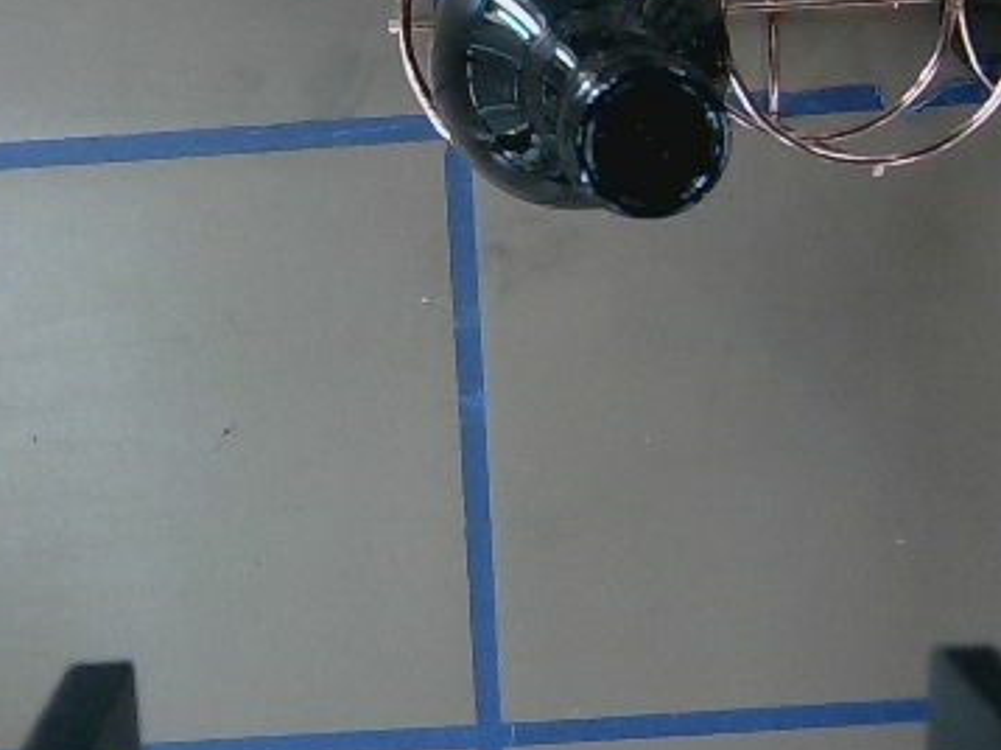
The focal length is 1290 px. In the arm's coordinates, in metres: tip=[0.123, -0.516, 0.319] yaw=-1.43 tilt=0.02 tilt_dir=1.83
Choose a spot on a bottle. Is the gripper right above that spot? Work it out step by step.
Bottle: at (594, 90)
Spot straight below the gripper: (480, 281)
Gap right in the image ≈ 0.016 m
Gap up in the image ≈ 0.071 m
Image right, in the arm's axes = (cos(yaw), sin(yaw)) = (cos(-1.43), sin(-1.43)) = (0.140, -0.990)
Image up, in the arm's axes = (-sin(yaw), cos(yaw)) = (0.990, 0.140)
Move = gap right × image right + gap up × image up = 0.016 × (0.140, -0.990) + 0.071 × (0.990, 0.140) = (0.073, -0.006) m
Target = tip + move = (0.123, -0.516) + (0.073, -0.006) = (0.196, -0.522) m
Length of the move = √(0.073² + (-0.006)²) = 0.073 m
Lined up (within 0.02 m)? 0.073 ≥ 0.02, so no
